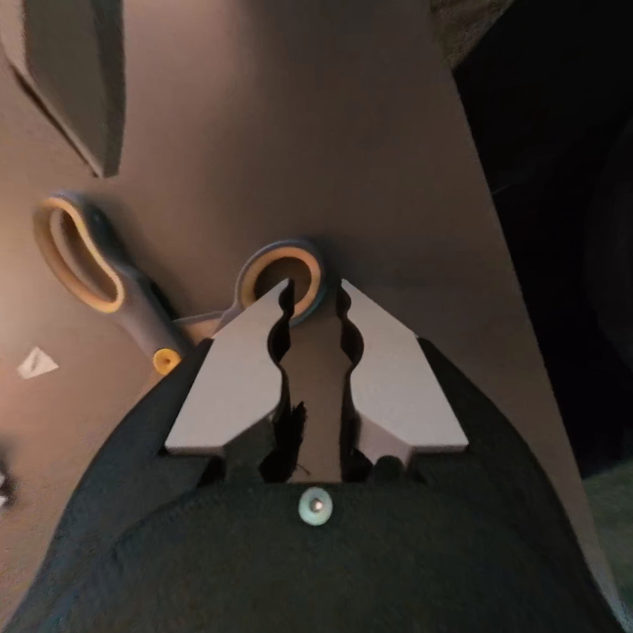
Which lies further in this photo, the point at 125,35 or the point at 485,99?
the point at 485,99

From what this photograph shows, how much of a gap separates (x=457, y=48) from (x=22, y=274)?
3.382ft

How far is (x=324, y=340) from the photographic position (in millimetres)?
165

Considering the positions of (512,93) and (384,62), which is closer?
(384,62)

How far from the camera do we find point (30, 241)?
0.170 meters

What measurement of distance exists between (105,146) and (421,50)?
134 mm

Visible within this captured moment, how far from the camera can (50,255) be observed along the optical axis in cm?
16.1

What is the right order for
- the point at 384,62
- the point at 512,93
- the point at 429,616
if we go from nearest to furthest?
1. the point at 429,616
2. the point at 384,62
3. the point at 512,93

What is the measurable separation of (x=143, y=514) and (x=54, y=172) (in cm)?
19.3

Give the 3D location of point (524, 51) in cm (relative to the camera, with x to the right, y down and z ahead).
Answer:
(12.1, -15.4, 16.1)

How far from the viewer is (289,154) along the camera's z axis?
141mm

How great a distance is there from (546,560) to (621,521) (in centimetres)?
169.5

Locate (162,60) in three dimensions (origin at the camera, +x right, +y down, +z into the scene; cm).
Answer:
(-7.4, -12.4, 13.6)

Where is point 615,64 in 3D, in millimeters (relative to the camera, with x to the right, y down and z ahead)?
(172, -144, 158)

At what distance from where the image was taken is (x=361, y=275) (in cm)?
15.2

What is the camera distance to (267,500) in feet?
0.168

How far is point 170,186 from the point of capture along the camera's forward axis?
0.152 m

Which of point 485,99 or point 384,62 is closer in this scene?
point 384,62

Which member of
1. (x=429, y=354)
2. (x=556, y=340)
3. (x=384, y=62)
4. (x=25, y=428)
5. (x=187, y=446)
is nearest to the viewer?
(x=187, y=446)

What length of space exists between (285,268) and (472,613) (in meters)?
0.140

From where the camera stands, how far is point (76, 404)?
19.8 cm

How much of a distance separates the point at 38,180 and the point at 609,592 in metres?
0.433

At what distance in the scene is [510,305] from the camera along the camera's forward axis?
14.6 centimetres
